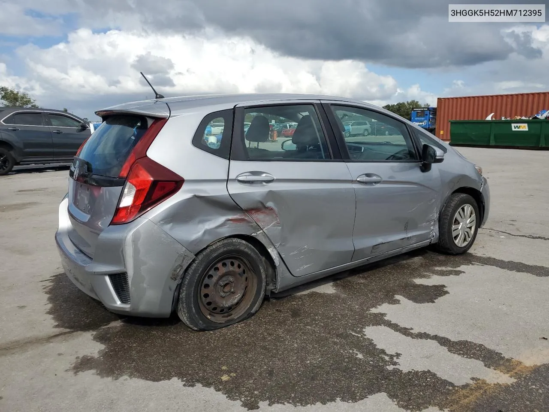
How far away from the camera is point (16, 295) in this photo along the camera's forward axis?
3.95m

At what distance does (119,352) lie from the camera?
117 inches

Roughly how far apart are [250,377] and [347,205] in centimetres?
158

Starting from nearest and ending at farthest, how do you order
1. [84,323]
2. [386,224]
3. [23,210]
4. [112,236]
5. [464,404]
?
1. [464,404]
2. [112,236]
3. [84,323]
4. [386,224]
5. [23,210]

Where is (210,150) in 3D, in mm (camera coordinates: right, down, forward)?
(-422, -365, 3082)

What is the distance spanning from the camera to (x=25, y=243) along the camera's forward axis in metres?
5.56

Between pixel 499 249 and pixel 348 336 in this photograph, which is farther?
pixel 499 249

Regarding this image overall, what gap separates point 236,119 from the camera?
327 centimetres

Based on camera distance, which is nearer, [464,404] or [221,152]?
[464,404]

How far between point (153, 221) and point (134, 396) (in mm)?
975

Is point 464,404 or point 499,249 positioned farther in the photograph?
point 499,249

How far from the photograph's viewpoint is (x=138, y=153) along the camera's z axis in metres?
2.92

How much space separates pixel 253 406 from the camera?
241 cm

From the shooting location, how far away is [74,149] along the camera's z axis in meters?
13.7

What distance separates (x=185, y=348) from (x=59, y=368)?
0.75 meters

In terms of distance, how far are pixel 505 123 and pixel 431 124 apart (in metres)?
11.8

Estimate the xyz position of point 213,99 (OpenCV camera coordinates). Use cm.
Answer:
(-44, -77, 338)

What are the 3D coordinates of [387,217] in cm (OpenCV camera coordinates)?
(97, 10, 403)

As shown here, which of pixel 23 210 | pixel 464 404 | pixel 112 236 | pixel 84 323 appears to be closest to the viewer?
pixel 464 404

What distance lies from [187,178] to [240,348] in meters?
1.14

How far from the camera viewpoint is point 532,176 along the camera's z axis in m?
11.5

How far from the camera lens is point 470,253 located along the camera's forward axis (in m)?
5.03

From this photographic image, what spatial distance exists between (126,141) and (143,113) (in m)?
0.22
